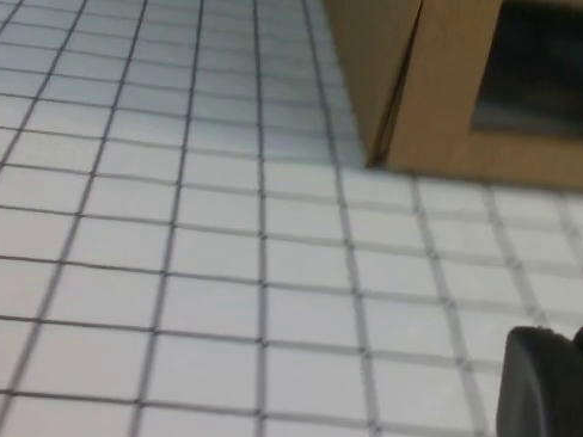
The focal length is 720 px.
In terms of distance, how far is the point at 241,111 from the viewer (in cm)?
47.8

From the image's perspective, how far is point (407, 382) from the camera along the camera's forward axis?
310mm

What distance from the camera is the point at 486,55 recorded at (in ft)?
1.328

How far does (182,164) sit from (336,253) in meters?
0.107

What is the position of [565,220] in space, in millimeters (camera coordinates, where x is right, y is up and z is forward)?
(165, -1, 439)

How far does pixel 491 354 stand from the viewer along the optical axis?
0.335 meters

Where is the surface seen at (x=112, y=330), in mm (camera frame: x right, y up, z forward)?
(-74, -46, 300)

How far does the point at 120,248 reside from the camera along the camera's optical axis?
34.3cm

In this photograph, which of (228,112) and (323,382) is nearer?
(323,382)

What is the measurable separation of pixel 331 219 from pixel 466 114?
0.103 m

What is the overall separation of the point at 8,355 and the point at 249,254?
12.3cm

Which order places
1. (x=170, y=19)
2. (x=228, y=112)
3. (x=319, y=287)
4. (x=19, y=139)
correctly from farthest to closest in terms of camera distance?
(x=170, y=19)
(x=228, y=112)
(x=19, y=139)
(x=319, y=287)

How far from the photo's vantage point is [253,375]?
295 millimetres

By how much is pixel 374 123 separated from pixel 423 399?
191 millimetres

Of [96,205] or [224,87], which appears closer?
[96,205]

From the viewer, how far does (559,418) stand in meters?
0.085

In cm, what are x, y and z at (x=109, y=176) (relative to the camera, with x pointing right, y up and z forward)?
(-9.8, 2.3, 39.1)

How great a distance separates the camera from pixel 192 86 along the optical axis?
1.629 feet

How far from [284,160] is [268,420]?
19.4 centimetres

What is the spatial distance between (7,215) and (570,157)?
322 millimetres

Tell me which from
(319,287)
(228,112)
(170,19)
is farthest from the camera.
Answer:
(170,19)

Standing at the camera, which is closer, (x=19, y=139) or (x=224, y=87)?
(x=19, y=139)

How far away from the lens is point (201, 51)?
0.546 m
